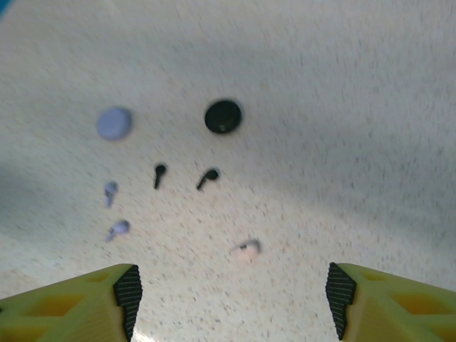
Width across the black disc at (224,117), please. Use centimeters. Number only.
4.6
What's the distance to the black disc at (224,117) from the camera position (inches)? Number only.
14.0
